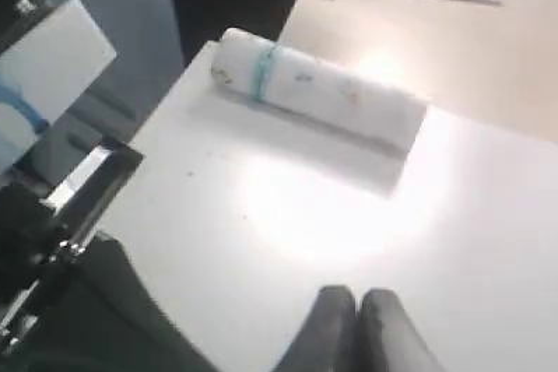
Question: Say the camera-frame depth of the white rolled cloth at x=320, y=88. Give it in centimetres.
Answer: 76.2 centimetres

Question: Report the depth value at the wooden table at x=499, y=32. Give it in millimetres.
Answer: 1337 millimetres

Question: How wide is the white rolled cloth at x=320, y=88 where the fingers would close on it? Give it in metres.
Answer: 0.066 metres

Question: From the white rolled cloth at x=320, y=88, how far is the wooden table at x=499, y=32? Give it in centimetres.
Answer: 67.7 centimetres

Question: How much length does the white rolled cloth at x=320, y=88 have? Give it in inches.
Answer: 9.4 inches

